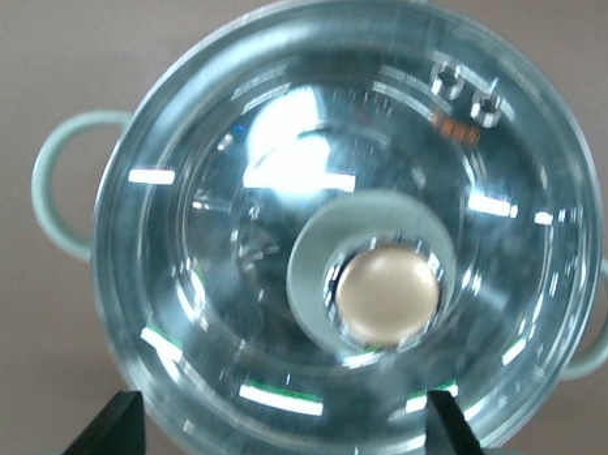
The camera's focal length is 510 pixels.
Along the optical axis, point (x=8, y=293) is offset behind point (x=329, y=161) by 82 millimeters.
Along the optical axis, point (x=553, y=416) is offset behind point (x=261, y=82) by 171 millimeters.
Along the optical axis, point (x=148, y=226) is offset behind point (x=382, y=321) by 62 millimeters.
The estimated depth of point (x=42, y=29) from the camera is 339 millimeters.
